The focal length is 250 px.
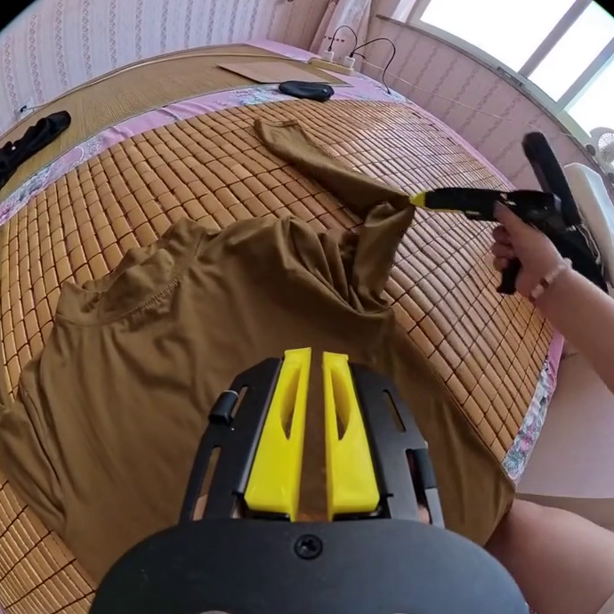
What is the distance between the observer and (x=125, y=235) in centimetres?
25.7

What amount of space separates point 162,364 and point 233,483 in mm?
188

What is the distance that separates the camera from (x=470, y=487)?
20.4 centimetres

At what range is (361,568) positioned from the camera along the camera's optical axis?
0.032 metres

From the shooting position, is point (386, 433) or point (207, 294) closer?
point (386, 433)

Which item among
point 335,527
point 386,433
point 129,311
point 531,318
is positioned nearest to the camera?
point 335,527

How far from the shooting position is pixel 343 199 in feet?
1.155

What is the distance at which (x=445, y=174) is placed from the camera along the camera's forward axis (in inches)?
19.50

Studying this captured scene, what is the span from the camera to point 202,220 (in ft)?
0.932

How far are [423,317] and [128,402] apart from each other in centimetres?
33.1

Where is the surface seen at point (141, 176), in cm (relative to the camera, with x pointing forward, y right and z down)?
(30.5, -24.5, -20.3)

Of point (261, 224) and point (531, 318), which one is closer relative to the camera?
point (261, 224)

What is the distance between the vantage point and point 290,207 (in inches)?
12.64

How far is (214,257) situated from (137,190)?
18.1cm

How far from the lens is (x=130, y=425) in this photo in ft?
0.575

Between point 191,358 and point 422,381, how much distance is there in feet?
0.785

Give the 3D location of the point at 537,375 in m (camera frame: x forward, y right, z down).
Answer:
(0.307, 0.395, 0.099)

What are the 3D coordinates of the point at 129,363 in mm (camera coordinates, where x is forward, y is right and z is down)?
(199, -169, 47)

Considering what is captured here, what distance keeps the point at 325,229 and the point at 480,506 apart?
1.328ft

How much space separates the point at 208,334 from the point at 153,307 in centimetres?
6.4

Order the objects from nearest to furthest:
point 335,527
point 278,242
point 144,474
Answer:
1. point 335,527
2. point 144,474
3. point 278,242

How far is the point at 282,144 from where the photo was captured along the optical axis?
15.43 inches

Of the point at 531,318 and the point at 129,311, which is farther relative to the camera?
the point at 531,318
